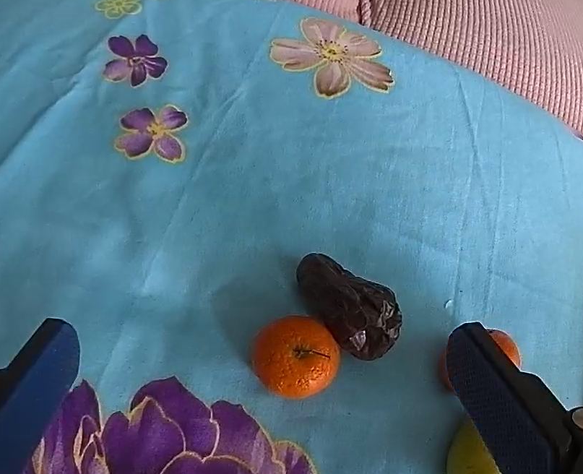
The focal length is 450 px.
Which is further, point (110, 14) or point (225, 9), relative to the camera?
point (225, 9)

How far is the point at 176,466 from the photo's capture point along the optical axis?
6.37 inches

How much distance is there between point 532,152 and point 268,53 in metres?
0.210

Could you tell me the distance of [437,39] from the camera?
38.3 cm

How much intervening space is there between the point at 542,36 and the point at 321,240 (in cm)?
39.6

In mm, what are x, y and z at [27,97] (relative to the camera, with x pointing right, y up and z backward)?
(-158, 81, -222)

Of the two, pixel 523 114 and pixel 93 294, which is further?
pixel 523 114

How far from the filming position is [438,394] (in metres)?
0.204

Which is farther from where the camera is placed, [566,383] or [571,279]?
[571,279]

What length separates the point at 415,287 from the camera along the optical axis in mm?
229

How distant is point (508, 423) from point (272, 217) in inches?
6.54

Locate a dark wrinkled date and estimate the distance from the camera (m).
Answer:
(349, 304), 0.187 m

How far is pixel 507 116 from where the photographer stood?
1.019ft

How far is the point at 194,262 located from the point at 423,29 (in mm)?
329

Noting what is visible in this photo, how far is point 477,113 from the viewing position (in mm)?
303

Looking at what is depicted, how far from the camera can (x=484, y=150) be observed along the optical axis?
0.287 metres

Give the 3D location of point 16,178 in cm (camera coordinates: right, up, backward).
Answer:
(-14.4, 2.8, -19.9)

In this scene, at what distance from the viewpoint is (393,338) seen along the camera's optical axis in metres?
0.191

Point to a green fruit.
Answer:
[472,471]
